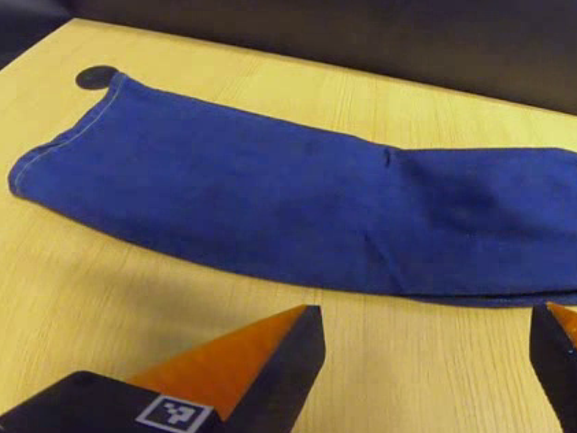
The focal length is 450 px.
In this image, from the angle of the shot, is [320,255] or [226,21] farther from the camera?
[226,21]

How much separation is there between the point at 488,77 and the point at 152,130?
397mm

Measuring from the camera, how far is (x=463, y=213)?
366 mm

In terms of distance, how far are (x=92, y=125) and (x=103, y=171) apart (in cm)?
7.0

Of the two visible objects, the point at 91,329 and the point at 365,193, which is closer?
the point at 91,329

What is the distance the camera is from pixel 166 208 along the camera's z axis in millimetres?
339

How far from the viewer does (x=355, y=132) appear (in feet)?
1.44

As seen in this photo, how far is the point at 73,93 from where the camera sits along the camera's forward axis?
423mm

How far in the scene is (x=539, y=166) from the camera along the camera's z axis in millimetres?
405

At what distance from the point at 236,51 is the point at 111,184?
0.883 ft

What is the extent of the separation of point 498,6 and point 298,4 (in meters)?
0.22

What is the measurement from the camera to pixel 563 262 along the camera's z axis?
33.0cm

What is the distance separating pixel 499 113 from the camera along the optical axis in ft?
1.61

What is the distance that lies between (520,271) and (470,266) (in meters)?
0.04

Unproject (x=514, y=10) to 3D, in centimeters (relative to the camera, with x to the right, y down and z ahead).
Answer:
(23.2, -24.6, 36.8)

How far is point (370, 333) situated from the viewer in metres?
0.29

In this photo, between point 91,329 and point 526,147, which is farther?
point 526,147

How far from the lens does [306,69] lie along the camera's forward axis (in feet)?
1.64

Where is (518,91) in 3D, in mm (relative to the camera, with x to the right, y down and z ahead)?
(294, -179, 485)

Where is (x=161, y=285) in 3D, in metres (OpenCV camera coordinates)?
(-0.092, 0.058, 0.301)

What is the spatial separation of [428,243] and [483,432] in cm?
17.7
